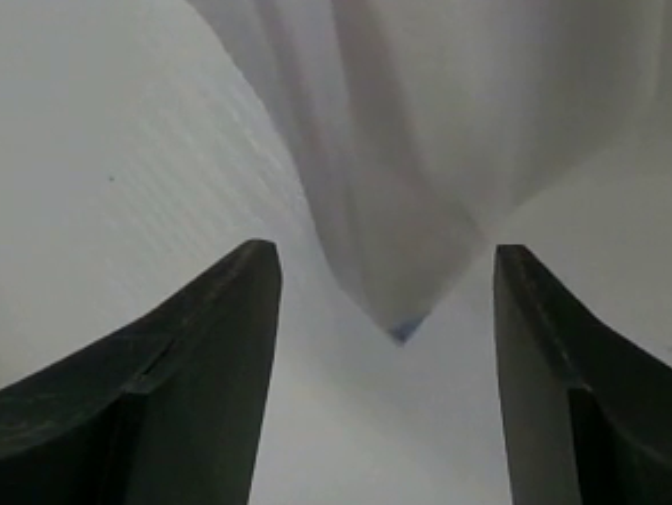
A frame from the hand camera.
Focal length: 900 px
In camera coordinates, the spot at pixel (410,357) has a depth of 19.4 centimetres.
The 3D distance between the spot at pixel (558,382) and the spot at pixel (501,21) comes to 6.7 centimetres.
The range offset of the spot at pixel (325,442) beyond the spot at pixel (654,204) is 6.9 centimetres.
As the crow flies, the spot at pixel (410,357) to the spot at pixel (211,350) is 9.6 centimetres.
